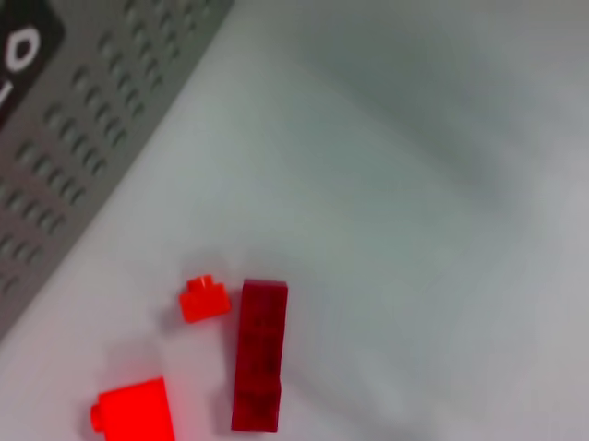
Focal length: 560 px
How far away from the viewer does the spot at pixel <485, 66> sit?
The spot at pixel <485, 66> sits 22.2cm from the camera.
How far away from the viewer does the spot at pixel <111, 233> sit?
The spot at pixel <111, 233> sits 20.0cm from the camera.
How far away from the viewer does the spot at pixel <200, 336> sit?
The spot at pixel <200, 336> sits 19.7cm from the camera.
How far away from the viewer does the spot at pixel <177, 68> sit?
The spot at pixel <177, 68> sits 18.2cm from the camera.
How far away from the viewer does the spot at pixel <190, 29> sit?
The spot at pixel <190, 29> sits 17.8cm from the camera.
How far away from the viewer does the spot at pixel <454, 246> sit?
The spot at pixel <454, 246> sits 21.0cm from the camera.
